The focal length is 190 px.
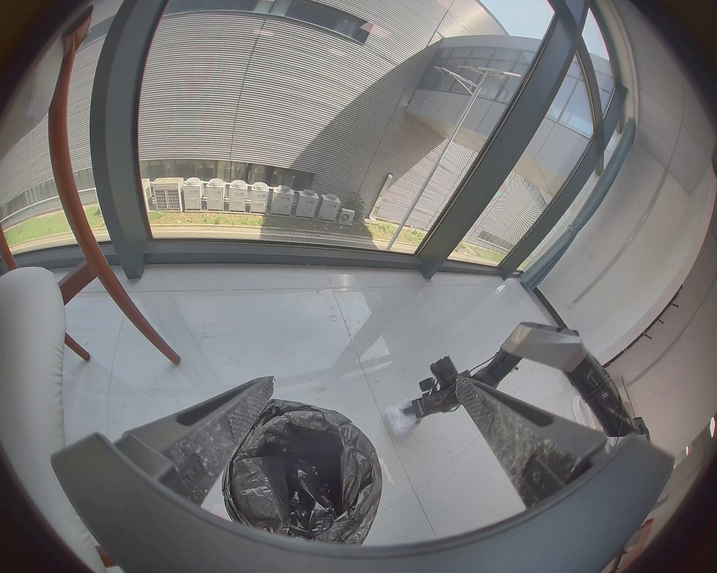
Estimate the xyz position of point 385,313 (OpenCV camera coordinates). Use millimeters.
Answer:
(111, 109, 811)

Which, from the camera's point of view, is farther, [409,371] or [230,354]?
[409,371]

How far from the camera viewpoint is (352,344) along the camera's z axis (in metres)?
0.66

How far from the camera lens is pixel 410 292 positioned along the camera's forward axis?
38.15 inches

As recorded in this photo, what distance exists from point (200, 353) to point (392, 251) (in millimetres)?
966

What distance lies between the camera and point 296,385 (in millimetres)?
502

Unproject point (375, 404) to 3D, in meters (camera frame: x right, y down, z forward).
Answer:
(0.051, 0.365, 0.547)

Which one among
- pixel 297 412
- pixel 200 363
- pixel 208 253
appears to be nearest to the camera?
pixel 297 412

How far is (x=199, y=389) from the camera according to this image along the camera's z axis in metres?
0.39

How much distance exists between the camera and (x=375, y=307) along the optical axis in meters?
0.81

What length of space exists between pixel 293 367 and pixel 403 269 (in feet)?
2.56

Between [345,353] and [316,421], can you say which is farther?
[345,353]

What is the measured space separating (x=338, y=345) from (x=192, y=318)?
1.602 ft

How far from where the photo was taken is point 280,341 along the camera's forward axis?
0.56m

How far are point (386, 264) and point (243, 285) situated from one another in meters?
0.67

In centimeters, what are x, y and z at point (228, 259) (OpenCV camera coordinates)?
(-49.0, -10.7, 64.6)

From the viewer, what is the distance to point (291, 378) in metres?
0.51

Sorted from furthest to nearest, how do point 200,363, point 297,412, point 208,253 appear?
1. point 208,253
2. point 200,363
3. point 297,412

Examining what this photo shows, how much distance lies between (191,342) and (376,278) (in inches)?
30.77

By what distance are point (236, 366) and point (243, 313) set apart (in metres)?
0.17

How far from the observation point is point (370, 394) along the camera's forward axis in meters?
0.56

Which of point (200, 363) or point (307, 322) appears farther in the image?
point (307, 322)

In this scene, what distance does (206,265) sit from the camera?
62.0cm
